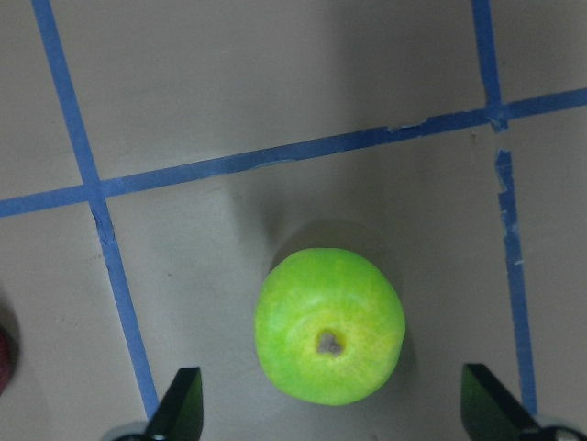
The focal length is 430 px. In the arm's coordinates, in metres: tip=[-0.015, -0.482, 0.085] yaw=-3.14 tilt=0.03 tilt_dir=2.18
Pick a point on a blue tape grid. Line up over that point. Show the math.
Blue tape grid: at (496, 114)
Going straight down, the gripper lands at: (322, 336)
Gap right in the image: about 0.106 m
Gap up in the image: about 0.105 m
Image right, in the arm's axes = (cos(yaw), sin(yaw)) = (cos(-3.14), sin(-3.14)) = (-1.000, -0.002)
Image up, in the arm's axes = (-sin(yaw), cos(yaw)) = (0.002, -1.000)
Move = gap right * image right + gap up * image up = 0.106 * (-1.000, -0.002) + 0.105 * (0.002, -1.000) = (-0.106, -0.105) m
Goal = tip + move = (-0.015, -0.482) + (-0.106, -0.105) = (-0.121, -0.587) m
Distance to move = sqrt((-0.106)^2 + (-0.105)^2) = 0.149 m
Already lined up (within 0.02 m)? 0.149 >= 0.02, so no
